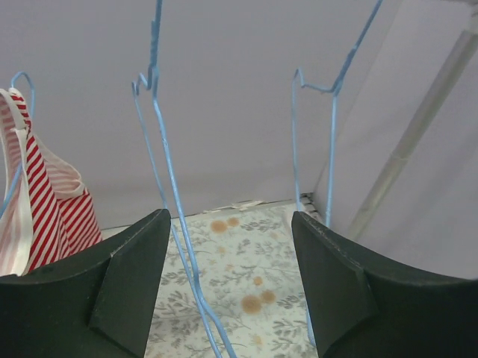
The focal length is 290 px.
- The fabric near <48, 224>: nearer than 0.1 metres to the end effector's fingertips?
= no
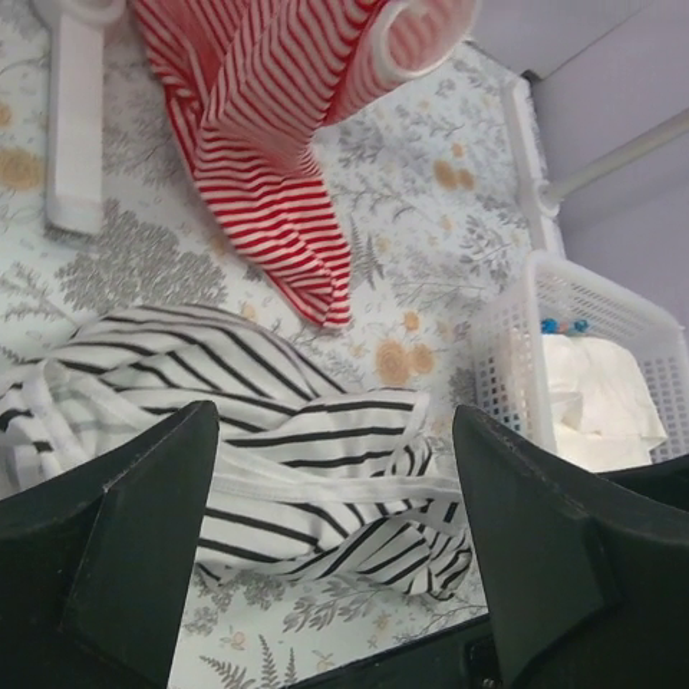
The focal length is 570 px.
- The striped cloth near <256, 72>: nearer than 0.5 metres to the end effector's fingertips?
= yes
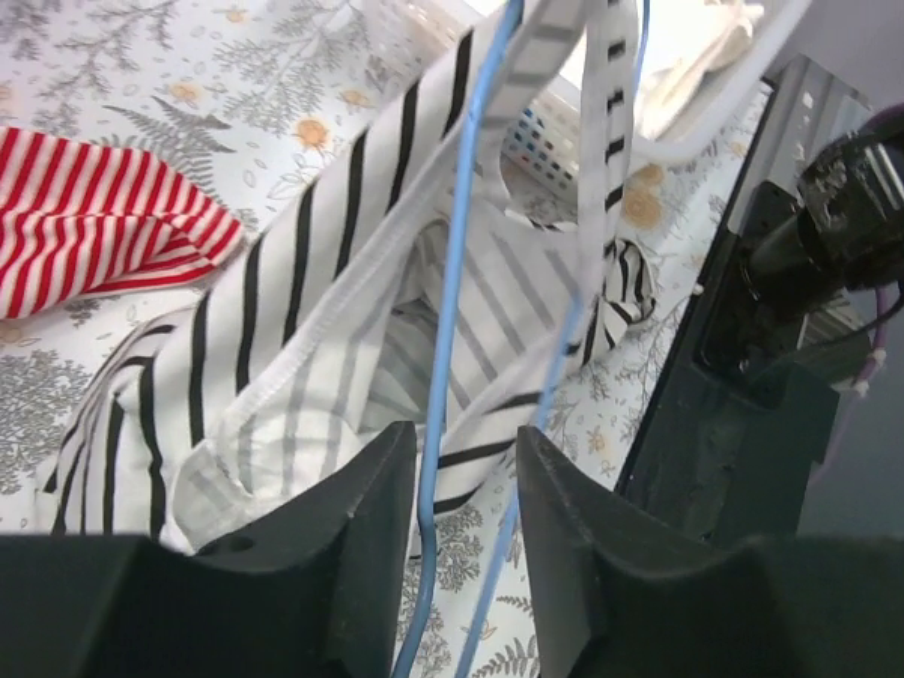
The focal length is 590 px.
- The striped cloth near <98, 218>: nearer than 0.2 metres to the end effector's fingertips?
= no
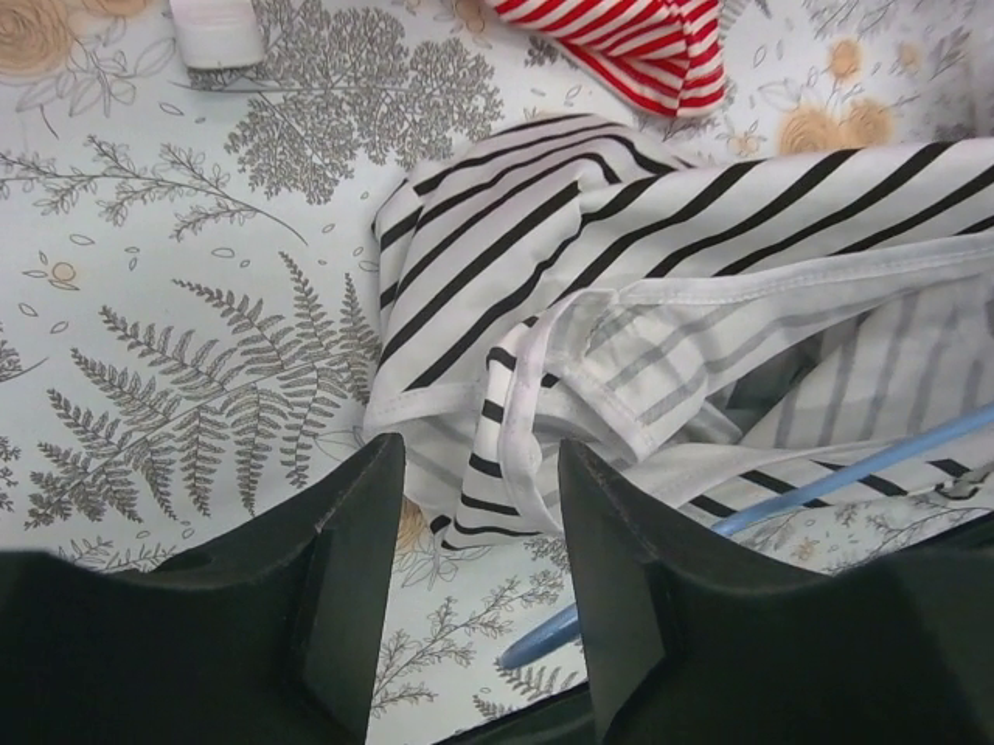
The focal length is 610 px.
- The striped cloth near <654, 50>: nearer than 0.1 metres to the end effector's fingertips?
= no
